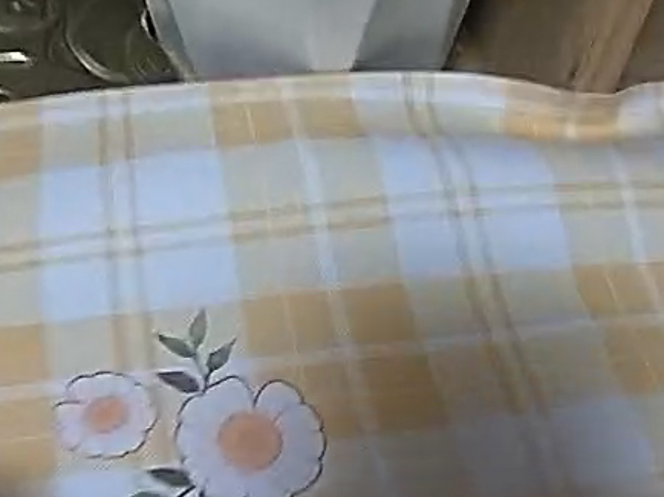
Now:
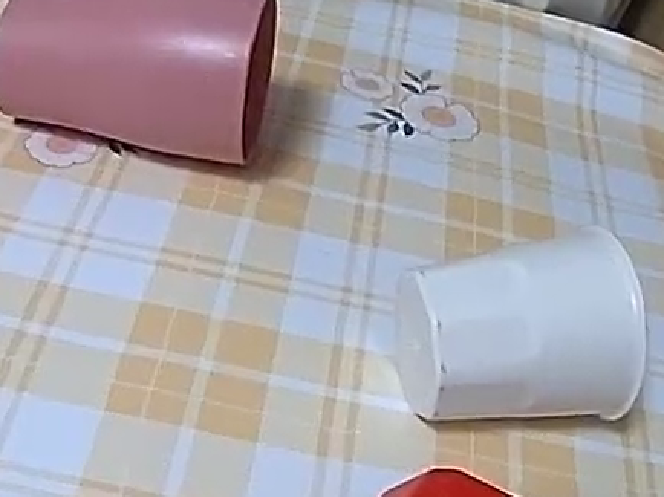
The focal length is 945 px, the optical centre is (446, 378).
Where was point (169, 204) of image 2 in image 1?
out of view
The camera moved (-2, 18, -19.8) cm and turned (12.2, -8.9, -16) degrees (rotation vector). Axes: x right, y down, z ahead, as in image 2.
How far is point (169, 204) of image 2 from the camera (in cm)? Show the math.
In image 1: out of view, so can't triangulate
Depth ≈ 34.2 cm
